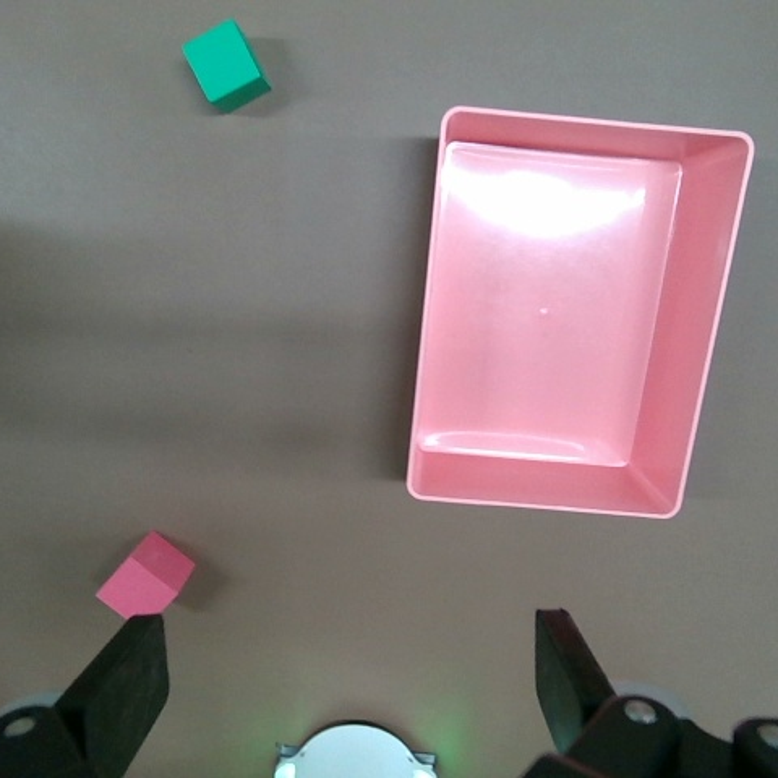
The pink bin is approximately 0.254 m in width.
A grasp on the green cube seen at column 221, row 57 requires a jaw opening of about 0.051 m.
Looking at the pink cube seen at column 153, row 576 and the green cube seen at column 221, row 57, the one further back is the pink cube.
